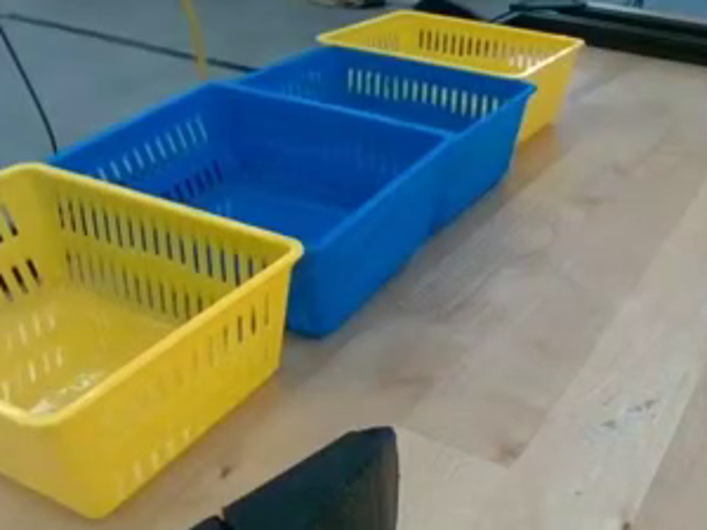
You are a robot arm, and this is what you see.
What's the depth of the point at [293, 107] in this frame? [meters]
0.411 m
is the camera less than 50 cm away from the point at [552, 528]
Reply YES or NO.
YES
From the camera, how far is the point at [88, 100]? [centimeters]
320.6 cm
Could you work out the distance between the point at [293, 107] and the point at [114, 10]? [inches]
167.3 in
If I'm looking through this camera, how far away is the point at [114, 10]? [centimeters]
431.7 cm
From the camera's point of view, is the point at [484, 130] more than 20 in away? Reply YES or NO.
NO
